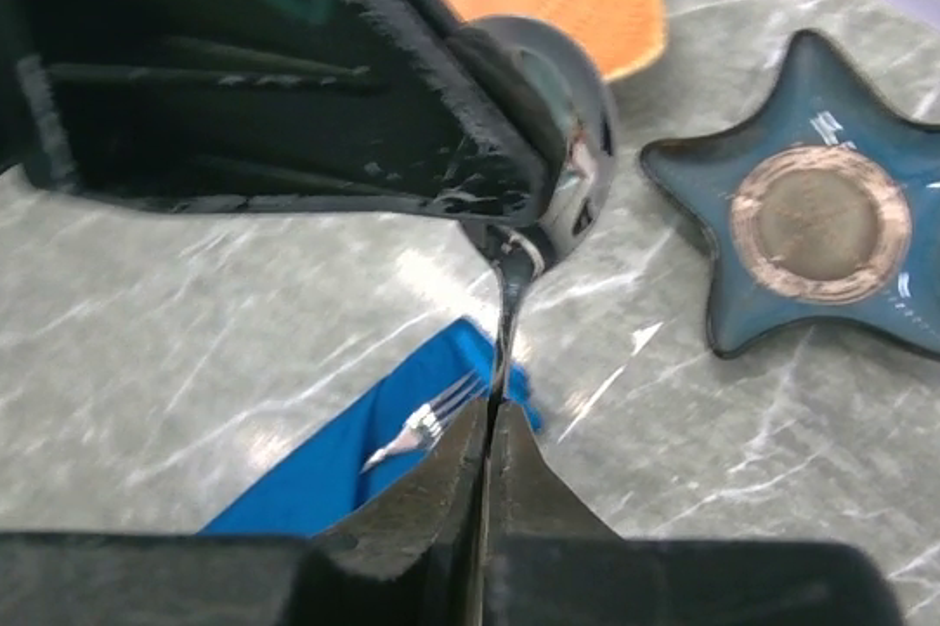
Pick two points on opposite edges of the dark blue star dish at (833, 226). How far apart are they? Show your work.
True size: about 17.3 cm
Opposite edges: (827, 318), (831, 42)
Size in pixels = sqrt((831 - 827)^2 + (318 - 42)^2) = 276 px
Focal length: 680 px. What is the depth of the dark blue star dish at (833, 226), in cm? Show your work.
Depth = focal length * true size / size in pixels = 680 * 17.3 / 276 = 42.6 cm
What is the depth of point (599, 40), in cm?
45.8
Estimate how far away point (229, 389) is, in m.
0.460
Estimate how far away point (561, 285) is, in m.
0.448
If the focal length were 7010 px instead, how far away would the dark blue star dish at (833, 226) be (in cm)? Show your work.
Depth = focal length * true size / size in pixels = 7010 * 17.3 / 276 = 439.4 cm
